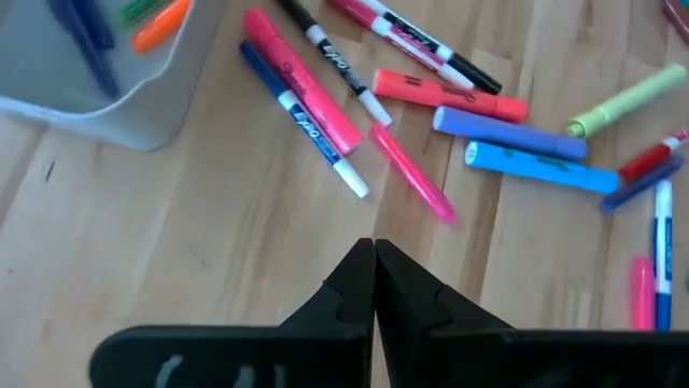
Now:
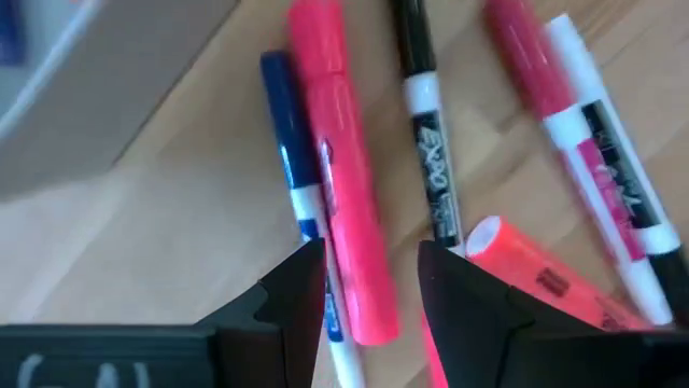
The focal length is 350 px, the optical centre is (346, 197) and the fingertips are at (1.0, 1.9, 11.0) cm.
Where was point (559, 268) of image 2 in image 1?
[412, 76]
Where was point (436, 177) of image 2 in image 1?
[340, 64]
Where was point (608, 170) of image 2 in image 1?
[407, 35]
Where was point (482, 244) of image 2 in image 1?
[377, 80]
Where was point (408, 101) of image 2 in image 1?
[311, 39]
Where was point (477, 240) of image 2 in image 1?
[374, 83]
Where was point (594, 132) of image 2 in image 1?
[392, 22]
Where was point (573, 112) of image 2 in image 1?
[379, 18]
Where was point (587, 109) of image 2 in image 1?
[384, 16]
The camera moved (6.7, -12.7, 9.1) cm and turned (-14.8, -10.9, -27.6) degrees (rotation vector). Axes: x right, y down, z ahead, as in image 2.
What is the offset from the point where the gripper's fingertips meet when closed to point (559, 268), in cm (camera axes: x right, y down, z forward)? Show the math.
Match in image 1: (412, 76)
Lens distortion: small
Without the rotation = (412, 76) rotated by (14.8, 10.9, 27.6) degrees = (580, 26)
Disparity in y = 26 - 268 = -242 px
Pixels from centre = 26 - 197 = -171 px
Depth = (focal length * move down - pixels from centre * move ahead) / disparity = (350 * (-12.7) - (-171) * 9.1) / (-242) = (-4445 - (-1556.1)) / (-242) = -2888.9 / (-242) = 11.9 cm
Right of the camera = (x - centre x) * depth / focal length = (559 - 346) * 11.9 / 350 = 7.2 cm
Down from the camera = (y - centre y) * depth / focal length = (268 - 197) * 11.9 / 350 = 2.4 cm
Offset = (right, down, depth) - fingertips = (7.2, 2.4, 11.9) - (1.0, 1.9, 11.0) = (6.2, 0.5, 0.9) cm
Would closing now pinch that exact spot? no
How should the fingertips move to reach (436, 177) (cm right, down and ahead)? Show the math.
Match in image 1: (340, 64)
Lens distortion: small
Without the rotation = (340, 64) rotated by (14.8, 10.9, 27.6) degrees = (508, -24)
Disparity in y = -24 - 177 = -201 px
Pixels from centre = -24 - 197 = -221 px
Depth = (focal length * move down - pixels from centre * move ahead) / disparity = (350 * (-12.7) - (-221) * 9.1) / (-201) = (-4445 - (-2011.1)) / (-201) = -2433.9 / (-201) = 12.1 cm
Right of the camera = (x - centre x) * depth / focal length = (436 - 346) * 12.1 / 350 = 3.1 cm
Down from the camera = (y - centre y) * depth / focal length = (177 - 197) * 12.1 / 350 = -0.7 cm
Offset = (right, down, depth) - fingertips = (3.1, -0.7, 12.1) - (1.0, 1.9, 11.0) = (2.1, -2.6, 1.1) cm
Would closing now pinch that exact spot? no
